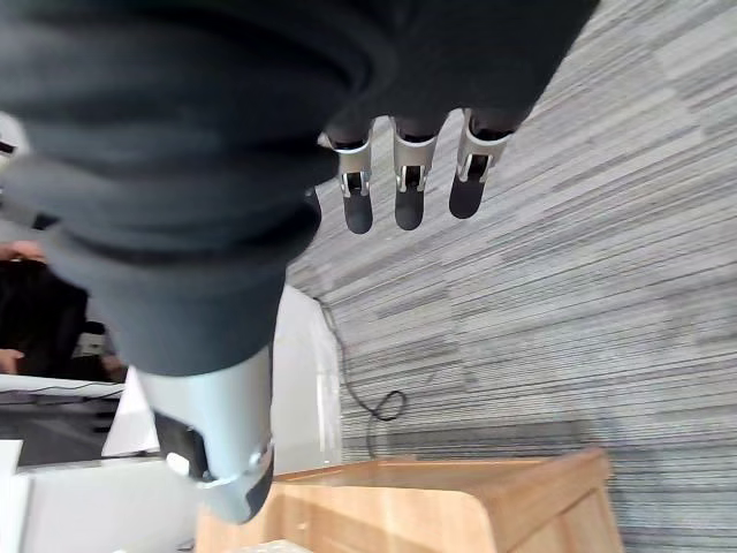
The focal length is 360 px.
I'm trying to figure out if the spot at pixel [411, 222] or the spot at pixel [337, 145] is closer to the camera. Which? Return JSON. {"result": "spot at pixel [337, 145]"}
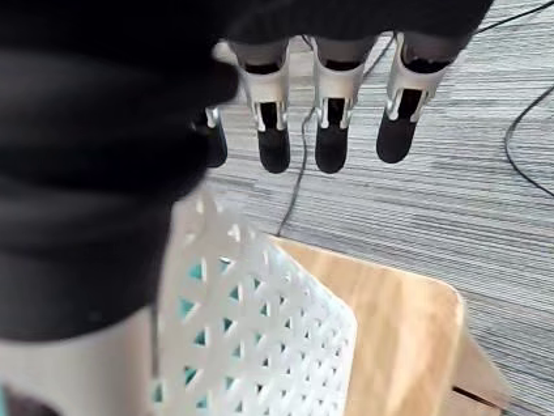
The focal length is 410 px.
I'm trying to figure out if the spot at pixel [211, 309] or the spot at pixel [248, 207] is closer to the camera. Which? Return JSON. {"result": "spot at pixel [211, 309]"}
